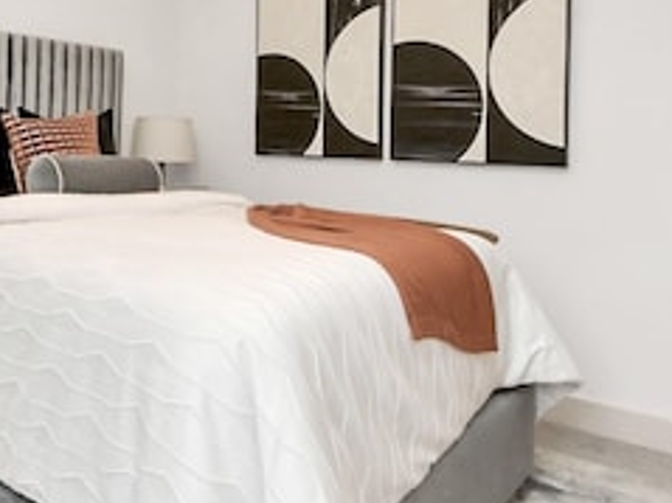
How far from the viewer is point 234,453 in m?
1.22

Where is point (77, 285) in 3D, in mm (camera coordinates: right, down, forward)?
(-526, 68, 1446)

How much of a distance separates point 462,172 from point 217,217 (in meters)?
1.41

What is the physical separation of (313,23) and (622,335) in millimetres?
1903

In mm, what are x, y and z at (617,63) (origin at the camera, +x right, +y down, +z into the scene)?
(1056, -752, 3028)

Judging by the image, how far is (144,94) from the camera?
397cm

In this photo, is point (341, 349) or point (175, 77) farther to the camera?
point (175, 77)

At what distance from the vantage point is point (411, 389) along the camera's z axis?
174 centimetres

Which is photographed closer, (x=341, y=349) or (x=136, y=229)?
(x=341, y=349)

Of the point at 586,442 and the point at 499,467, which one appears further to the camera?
the point at 586,442

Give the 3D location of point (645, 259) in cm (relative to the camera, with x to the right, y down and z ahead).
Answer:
(112, 0, 311)

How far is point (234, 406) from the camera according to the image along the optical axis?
1.22 m

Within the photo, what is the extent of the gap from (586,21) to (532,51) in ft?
0.74

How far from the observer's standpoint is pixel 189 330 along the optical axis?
1.27m

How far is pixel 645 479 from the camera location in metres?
2.83

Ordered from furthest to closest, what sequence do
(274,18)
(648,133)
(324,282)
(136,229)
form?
(274,18), (648,133), (136,229), (324,282)

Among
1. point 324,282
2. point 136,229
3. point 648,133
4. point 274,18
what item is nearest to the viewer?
point 324,282

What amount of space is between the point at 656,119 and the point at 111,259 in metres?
2.27

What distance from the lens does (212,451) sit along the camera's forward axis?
47.9 inches

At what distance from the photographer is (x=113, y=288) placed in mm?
1401

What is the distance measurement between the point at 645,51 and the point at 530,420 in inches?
58.2

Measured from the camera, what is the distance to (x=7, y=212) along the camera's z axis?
193 centimetres

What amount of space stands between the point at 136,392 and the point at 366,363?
0.48m
